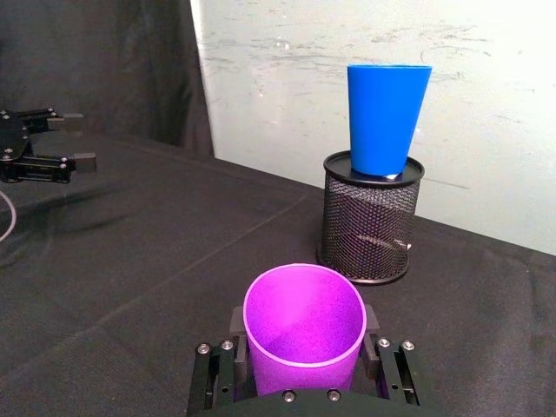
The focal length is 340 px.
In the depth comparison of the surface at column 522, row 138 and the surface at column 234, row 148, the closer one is the surface at column 522, row 138.
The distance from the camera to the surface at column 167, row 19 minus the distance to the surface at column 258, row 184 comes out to 14 in.
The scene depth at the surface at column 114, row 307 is 11 in.
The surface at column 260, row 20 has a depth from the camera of 31 in.
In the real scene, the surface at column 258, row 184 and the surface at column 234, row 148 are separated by 21 in, point to point.
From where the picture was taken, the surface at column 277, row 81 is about 32 in away.
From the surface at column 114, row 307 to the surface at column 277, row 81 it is 27 in.
